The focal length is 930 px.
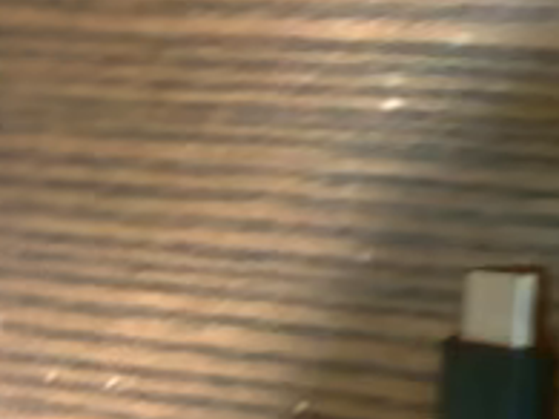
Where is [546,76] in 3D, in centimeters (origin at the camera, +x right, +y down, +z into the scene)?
(2.6, -1.3, 8.9)

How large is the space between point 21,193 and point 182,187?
0.02 meters

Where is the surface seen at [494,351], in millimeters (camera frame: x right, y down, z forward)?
(22, 14, 91)

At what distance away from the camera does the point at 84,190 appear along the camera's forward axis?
0.367 feet

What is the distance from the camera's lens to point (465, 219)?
9.4 centimetres

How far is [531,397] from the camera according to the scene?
90mm

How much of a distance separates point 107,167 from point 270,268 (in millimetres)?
22

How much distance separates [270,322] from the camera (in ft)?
0.34

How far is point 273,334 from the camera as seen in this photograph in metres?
0.10

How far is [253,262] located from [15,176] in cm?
3.1

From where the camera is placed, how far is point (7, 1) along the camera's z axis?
0.11 m

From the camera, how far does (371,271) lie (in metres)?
0.10

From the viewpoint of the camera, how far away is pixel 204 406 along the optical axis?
10.8 cm

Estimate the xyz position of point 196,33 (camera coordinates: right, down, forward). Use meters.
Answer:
(-0.008, -0.019, 0.104)

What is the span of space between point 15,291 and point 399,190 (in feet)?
0.16

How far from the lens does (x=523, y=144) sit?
0.297 ft
